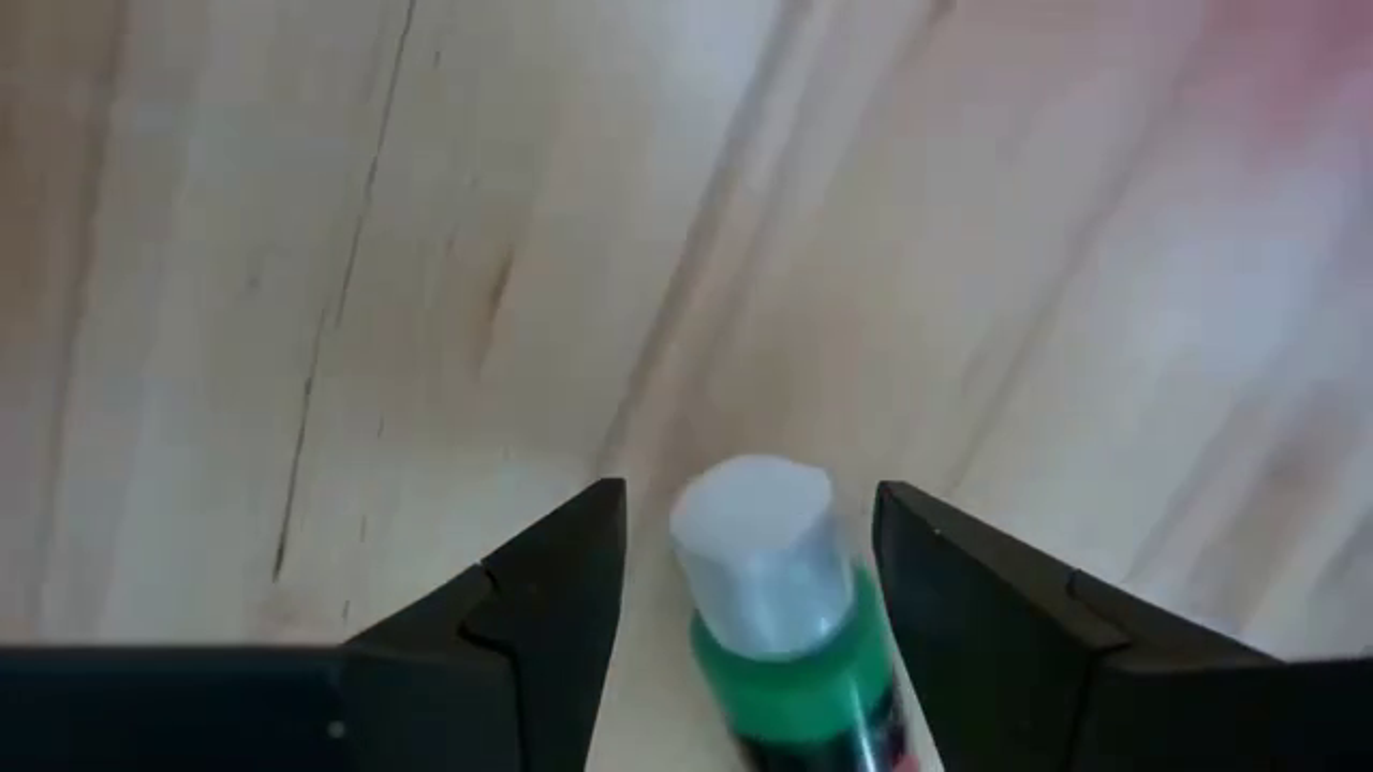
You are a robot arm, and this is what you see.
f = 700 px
Find the true width of the white cap at (764, 560). around 25mm
Guess how far the white cap at (764, 560) is from the lens. around 104mm
Please estimate how far the bottle at (788, 625) lies from the white cap at (764, 560). around 12mm
